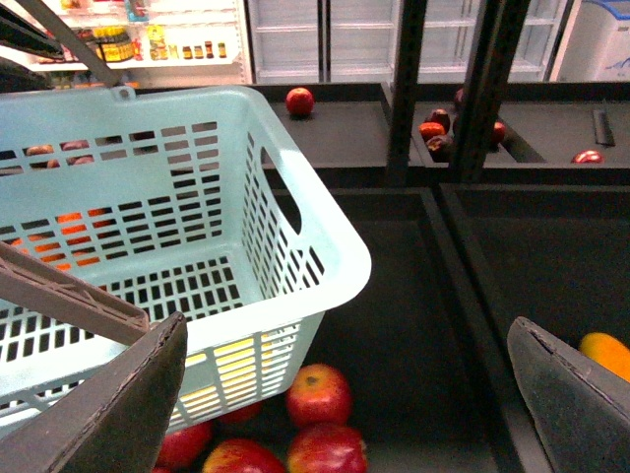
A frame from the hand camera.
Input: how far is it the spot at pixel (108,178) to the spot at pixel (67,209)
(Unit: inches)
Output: 2.1 in
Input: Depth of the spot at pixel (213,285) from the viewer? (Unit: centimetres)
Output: 45.0 cm
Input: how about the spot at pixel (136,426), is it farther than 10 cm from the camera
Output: no
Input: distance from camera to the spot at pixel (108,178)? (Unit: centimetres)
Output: 39.2 cm
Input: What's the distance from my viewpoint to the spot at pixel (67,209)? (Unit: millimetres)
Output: 393 mm
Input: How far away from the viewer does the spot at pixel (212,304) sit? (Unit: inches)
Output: 17.4 in
